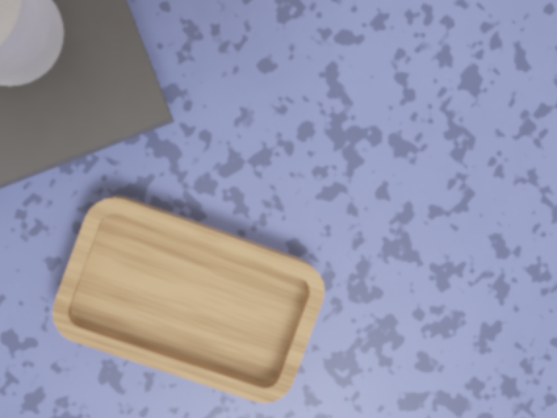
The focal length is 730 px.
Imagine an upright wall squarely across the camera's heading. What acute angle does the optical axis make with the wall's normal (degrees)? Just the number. 81
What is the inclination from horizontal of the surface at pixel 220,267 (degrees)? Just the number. 0
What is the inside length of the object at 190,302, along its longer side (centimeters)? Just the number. 8.3
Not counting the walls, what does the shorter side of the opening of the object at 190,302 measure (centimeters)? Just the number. 4.4
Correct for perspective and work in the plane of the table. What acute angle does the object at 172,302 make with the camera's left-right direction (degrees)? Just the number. 20
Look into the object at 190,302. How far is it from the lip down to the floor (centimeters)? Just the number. 0.8
